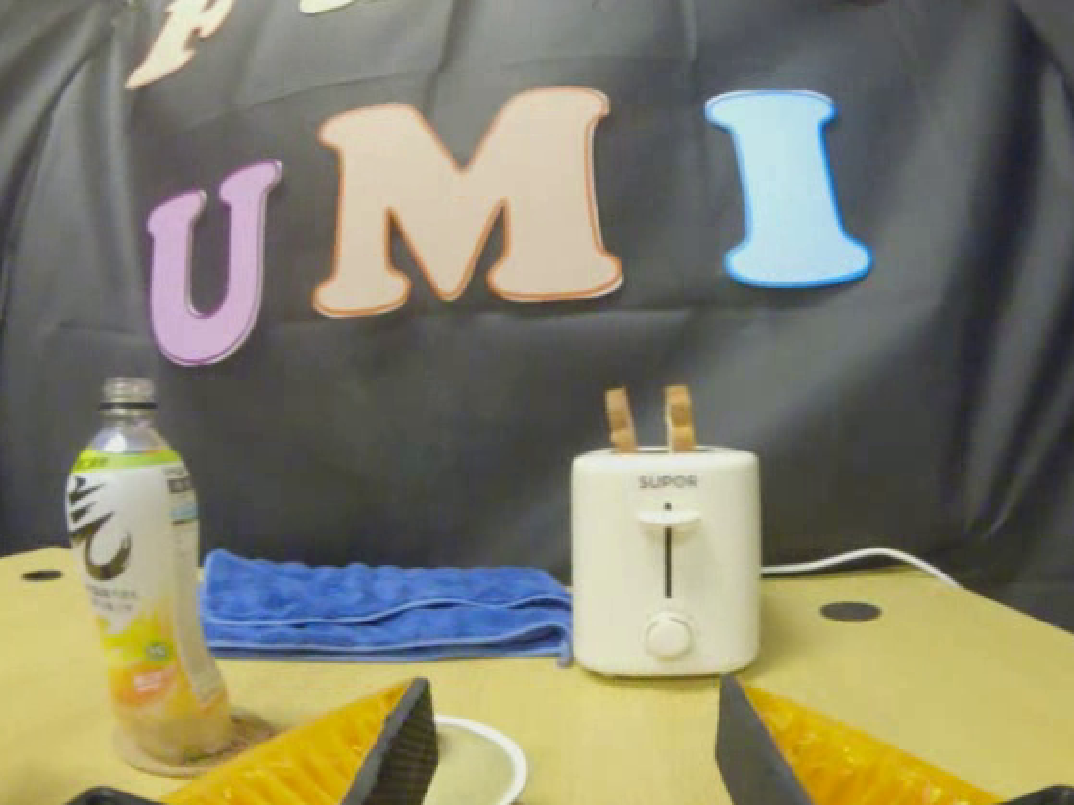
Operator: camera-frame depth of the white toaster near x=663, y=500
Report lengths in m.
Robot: 0.415
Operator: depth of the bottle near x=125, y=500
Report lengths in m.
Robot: 0.229
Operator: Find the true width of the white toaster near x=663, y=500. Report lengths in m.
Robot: 0.134
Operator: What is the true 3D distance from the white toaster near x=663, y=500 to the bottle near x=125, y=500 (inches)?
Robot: 12.9
